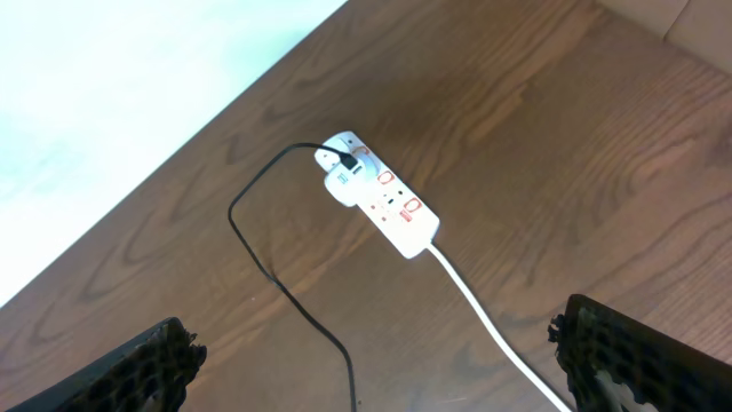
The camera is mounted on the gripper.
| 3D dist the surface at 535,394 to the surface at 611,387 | 15.4 inches |
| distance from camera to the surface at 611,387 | 3.1 inches |
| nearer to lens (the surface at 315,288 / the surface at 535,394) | The surface at 535,394 |
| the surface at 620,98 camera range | 18.6 inches |
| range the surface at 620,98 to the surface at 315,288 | 18.5 inches |
